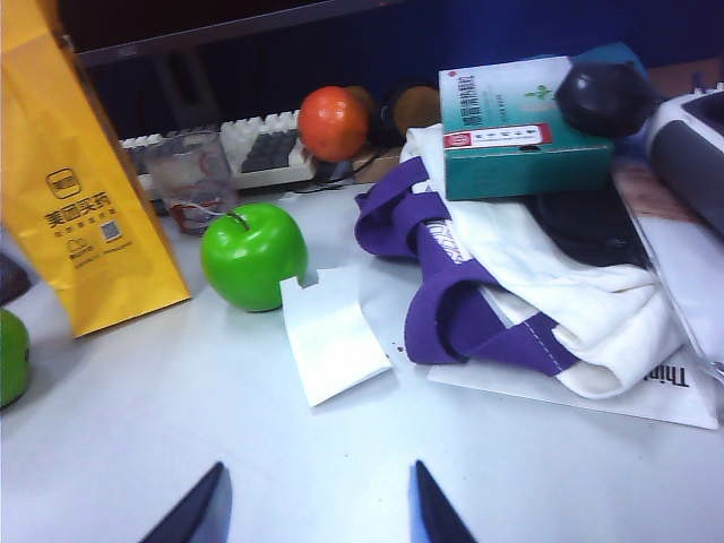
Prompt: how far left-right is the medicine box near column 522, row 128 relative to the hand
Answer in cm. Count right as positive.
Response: +10.9

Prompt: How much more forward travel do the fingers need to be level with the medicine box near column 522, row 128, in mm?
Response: 296

